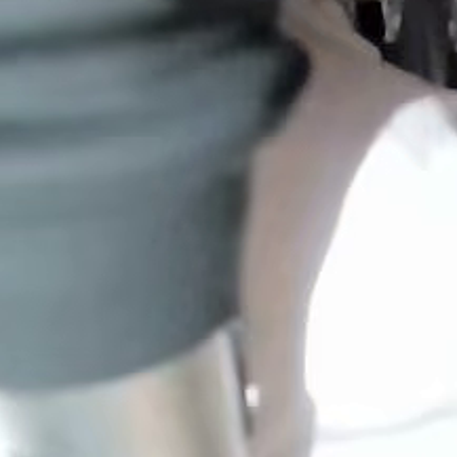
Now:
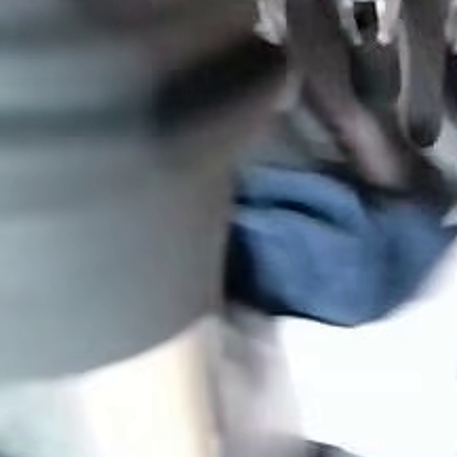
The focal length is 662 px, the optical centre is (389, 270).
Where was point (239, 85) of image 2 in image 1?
on the gripper
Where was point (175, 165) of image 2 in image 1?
on the gripper
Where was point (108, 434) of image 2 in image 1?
on the gripper
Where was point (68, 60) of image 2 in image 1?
on the gripper
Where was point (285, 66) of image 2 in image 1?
on the gripper
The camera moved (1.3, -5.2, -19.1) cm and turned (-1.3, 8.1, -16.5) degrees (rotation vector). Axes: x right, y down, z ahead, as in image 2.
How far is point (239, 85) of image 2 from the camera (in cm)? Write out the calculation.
Match in image 1: it moves with the camera, so can't triangulate
Depth ≈ 6.0 cm
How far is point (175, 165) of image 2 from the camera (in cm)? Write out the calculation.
Match in image 1: it moves with the camera, so can't triangulate
Depth ≈ 5.9 cm
